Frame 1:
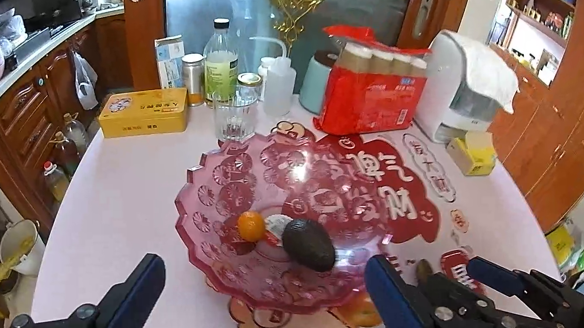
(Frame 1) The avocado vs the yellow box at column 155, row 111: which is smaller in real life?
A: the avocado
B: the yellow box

A

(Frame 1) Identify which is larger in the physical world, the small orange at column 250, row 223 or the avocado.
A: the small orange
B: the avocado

B

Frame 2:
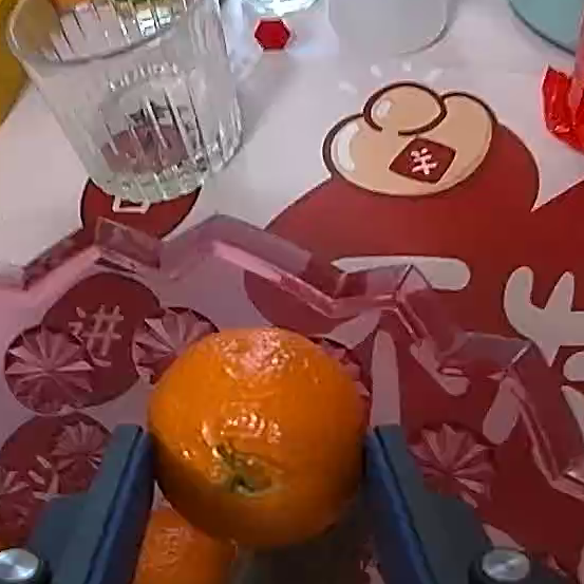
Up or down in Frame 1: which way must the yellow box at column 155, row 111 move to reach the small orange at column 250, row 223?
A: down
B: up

A

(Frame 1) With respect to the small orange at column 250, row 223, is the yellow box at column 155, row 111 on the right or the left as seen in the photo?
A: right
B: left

B

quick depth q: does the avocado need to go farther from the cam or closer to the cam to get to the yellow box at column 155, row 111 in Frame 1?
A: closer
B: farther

B

